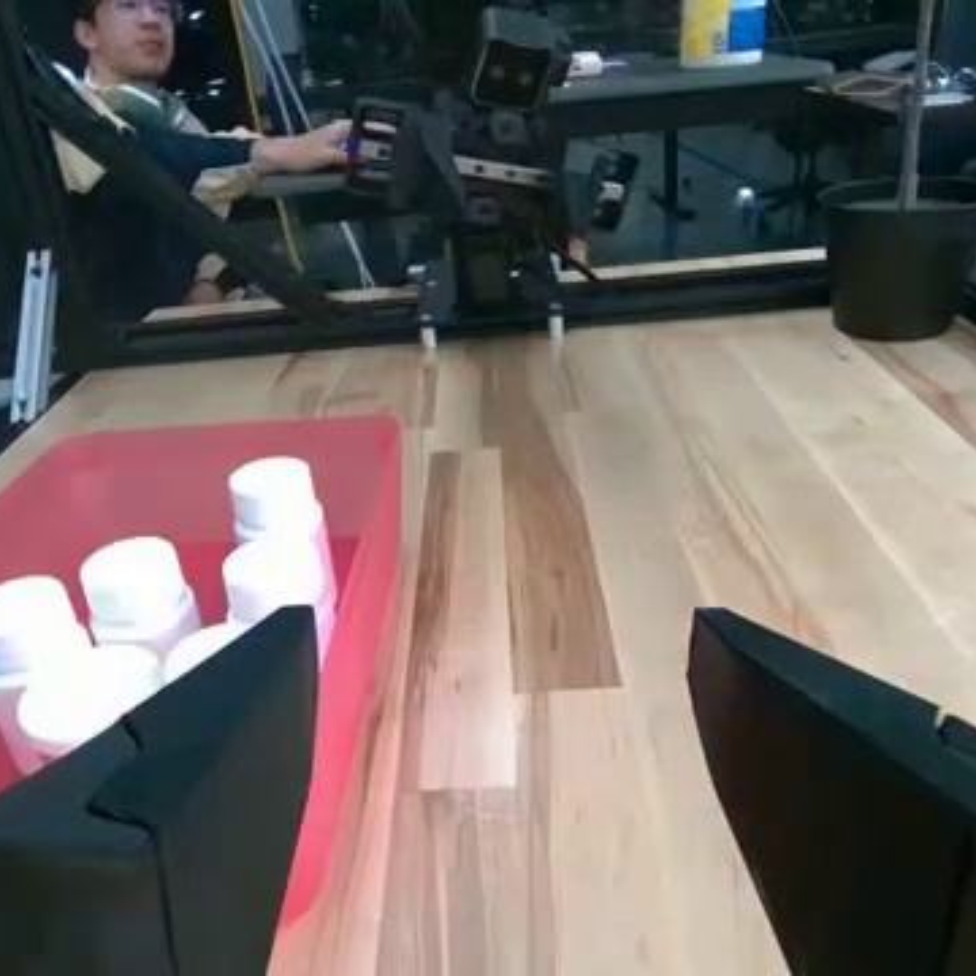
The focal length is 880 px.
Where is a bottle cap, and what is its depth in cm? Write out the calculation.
Location: (275, 578)
Edge pixels: (225, 592), (318, 561)
Apparent size = √((318 - 225)² + (592 - 561)²) = 98 px
Real size ≈ 3.5 cm
Depth = focal length × real size / apparent size = 880 × 3.5 / 98 = 31.4 cm
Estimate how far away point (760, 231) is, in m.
3.489
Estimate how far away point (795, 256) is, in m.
0.843
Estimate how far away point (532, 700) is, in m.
0.348
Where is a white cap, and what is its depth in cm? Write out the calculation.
Location: (269, 483)
Edge pixels: (234, 498), (314, 484)
Apparent size = √((314 - 234)² + (498 - 484)²) = 81 px
Real size ≈ 3.3 cm
Depth = focal length × real size / apparent size = 880 × 3.3 / 81 = 35.9 cm
